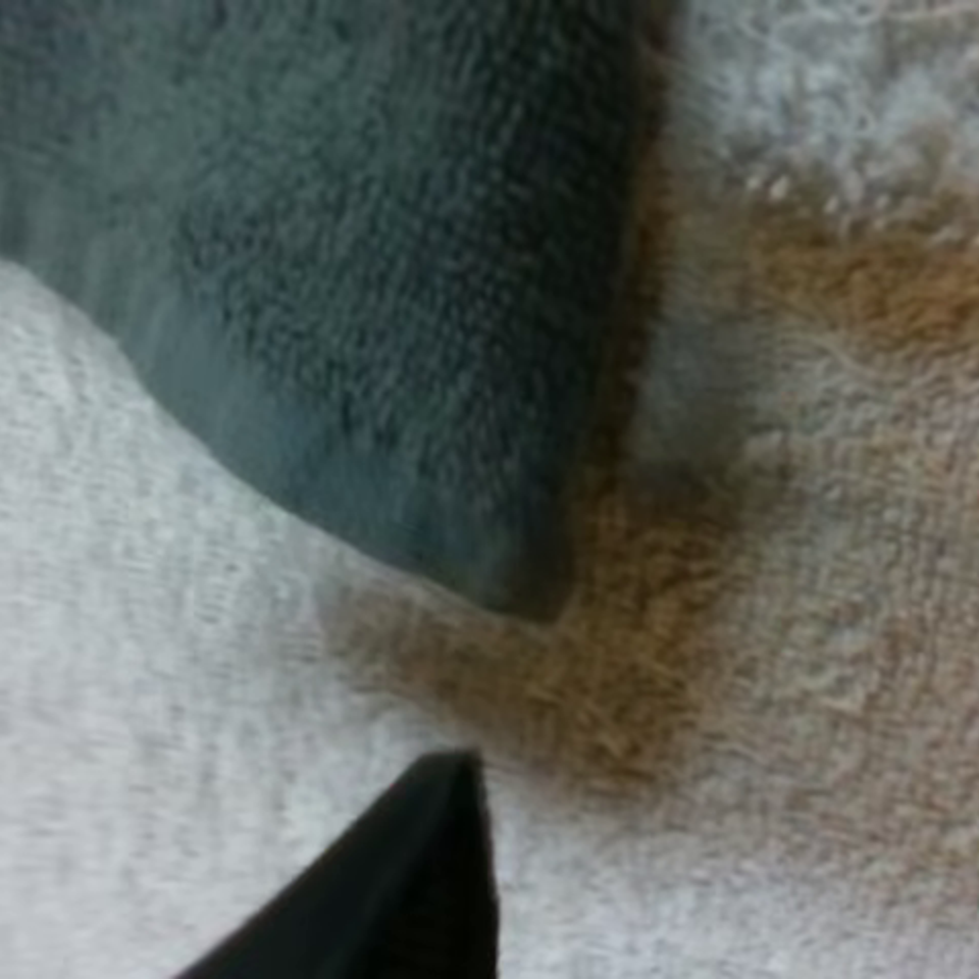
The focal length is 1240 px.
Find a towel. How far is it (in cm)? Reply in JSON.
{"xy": [302, 247], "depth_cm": 14.1}
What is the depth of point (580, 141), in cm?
13.4
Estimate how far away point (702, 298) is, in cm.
14.8
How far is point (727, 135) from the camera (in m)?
0.143
